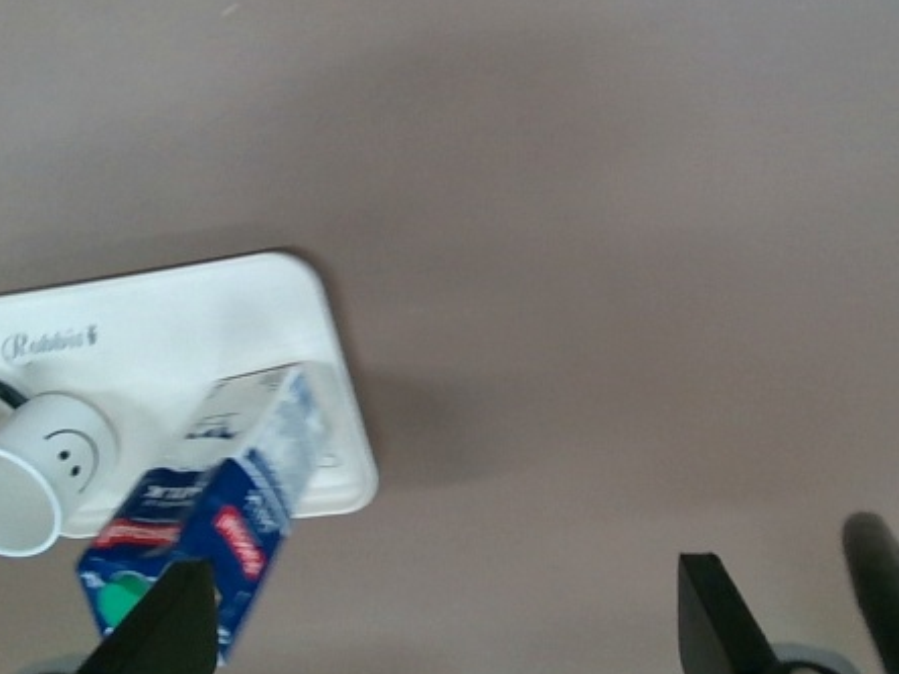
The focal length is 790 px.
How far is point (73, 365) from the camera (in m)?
0.60
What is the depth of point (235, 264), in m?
0.56
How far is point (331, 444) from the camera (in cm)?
60.0
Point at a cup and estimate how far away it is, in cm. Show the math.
Pixel: (11, 482)
Endpoints: (2, 553), (34, 396)
Size in the image = sqrt((34 - 2)^2 + (553 - 396)^2) = 160 px
Real size ≈ 11.5 cm
Distance = focal length * real size / size in the image = 790 * 11.5 / 160 = 56.8 cm
